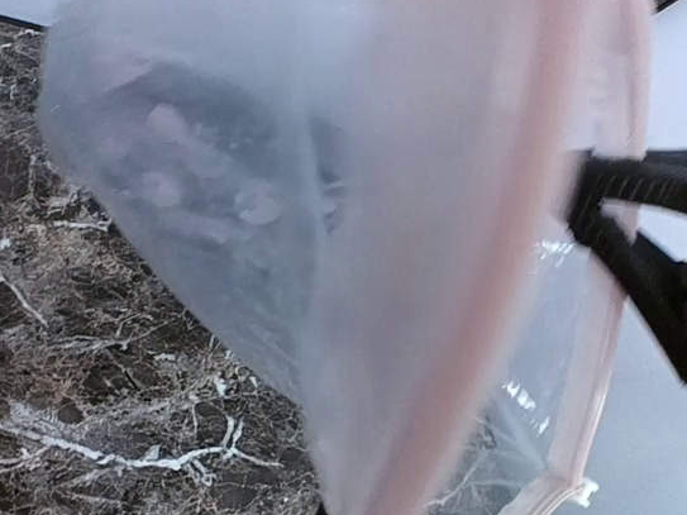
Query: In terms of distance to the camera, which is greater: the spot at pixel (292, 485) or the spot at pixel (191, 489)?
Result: spot at pixel (292, 485)
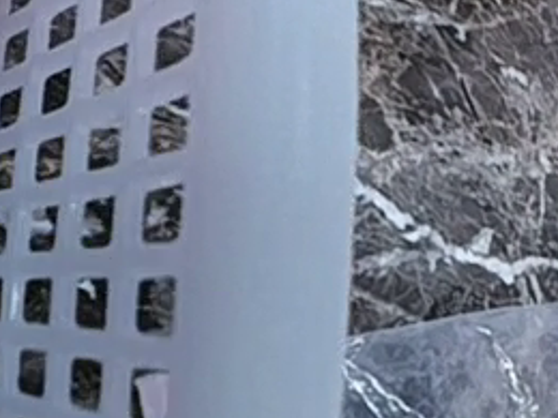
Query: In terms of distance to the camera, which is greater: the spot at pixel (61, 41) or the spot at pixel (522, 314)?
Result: spot at pixel (522, 314)
